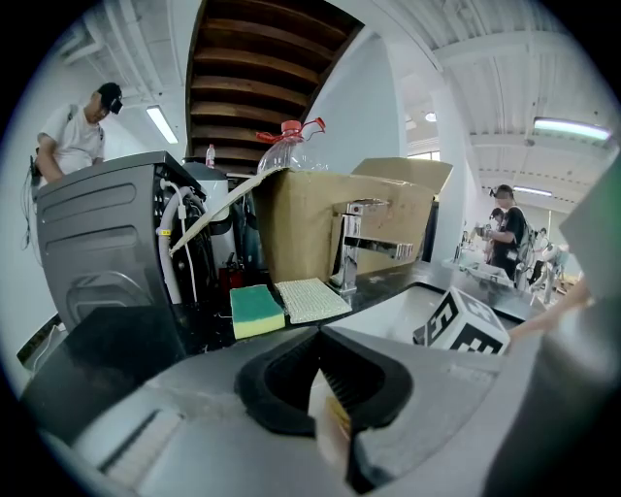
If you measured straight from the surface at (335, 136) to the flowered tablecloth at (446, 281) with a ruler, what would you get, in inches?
I can't find the flowered tablecloth in this picture.
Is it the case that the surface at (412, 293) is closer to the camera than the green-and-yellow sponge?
no
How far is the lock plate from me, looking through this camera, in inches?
I don't see the lock plate anywhere in the frame.
